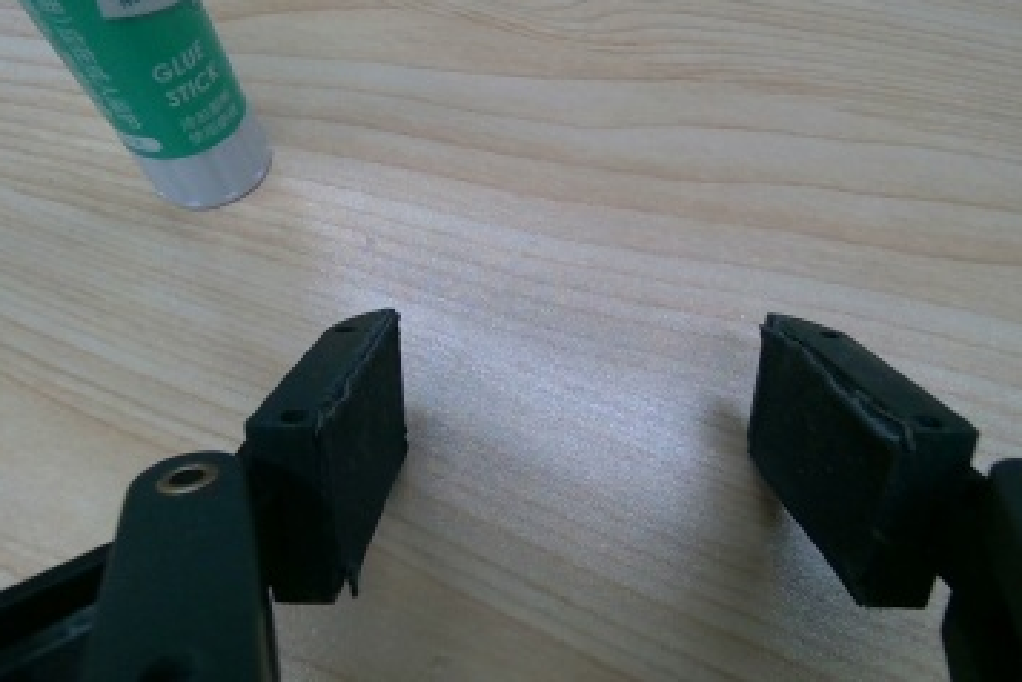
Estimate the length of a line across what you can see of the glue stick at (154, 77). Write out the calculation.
True span ≈ 2.4 cm
Edges: (105, 114), (213, 35)
Span in pixels = sqrt((213 - 105)^2 + (114 - 35)^2) = 134 px
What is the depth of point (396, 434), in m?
0.09
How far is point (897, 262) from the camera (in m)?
0.12
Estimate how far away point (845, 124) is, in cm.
14.4
